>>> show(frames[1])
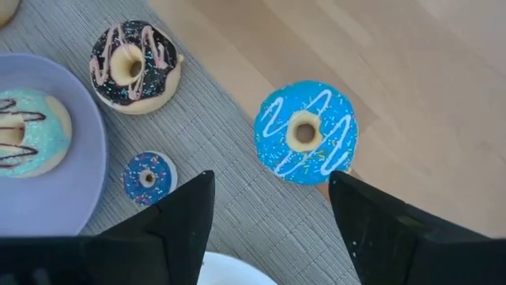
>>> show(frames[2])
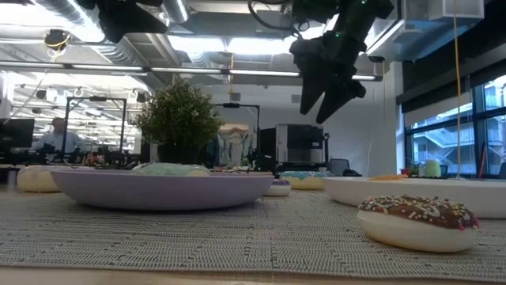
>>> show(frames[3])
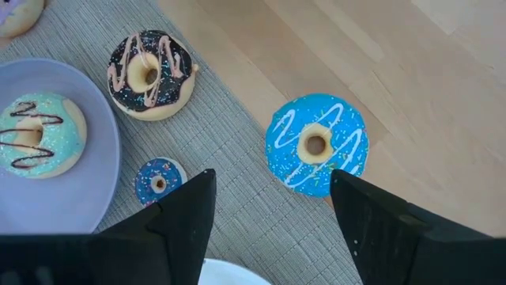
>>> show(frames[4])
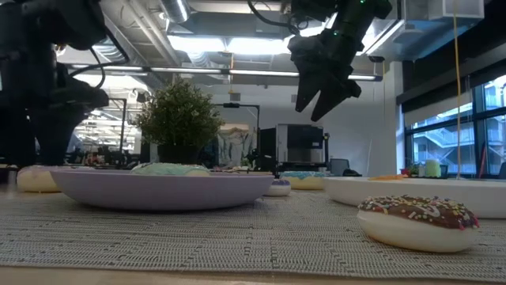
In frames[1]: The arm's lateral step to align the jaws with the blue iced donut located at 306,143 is 3.3 centimetres right.
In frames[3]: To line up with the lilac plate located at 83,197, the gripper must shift left.
